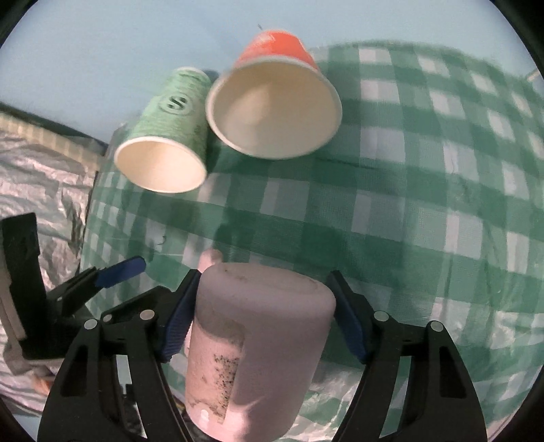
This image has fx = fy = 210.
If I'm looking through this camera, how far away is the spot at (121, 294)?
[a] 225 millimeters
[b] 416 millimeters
a
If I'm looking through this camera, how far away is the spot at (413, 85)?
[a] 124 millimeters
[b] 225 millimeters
a
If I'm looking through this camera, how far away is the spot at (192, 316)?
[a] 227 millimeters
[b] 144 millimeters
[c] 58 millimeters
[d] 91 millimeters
d
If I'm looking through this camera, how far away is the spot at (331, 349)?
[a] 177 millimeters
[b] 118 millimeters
b
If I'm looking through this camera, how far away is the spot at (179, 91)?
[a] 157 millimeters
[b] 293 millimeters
a
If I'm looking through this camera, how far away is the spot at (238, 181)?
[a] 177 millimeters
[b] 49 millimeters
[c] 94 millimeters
a
